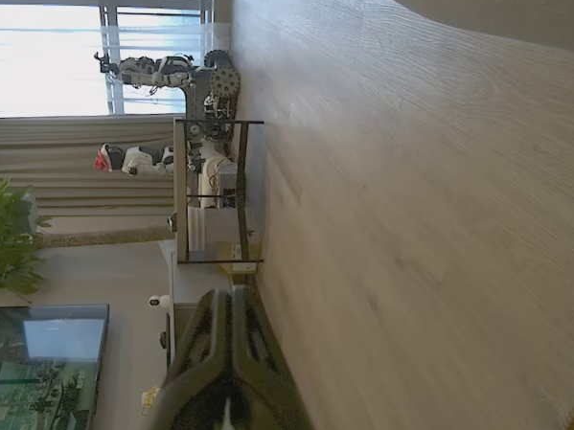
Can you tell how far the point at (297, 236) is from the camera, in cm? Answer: I'd estimate 192.1 cm.
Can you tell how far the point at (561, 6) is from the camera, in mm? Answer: Roughly 283 mm.
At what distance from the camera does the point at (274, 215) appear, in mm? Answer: 2299 mm or so.
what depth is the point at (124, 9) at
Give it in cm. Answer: 349.0 cm.
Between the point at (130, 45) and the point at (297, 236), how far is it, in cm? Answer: About 247.5 cm.
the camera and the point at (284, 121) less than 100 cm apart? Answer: no
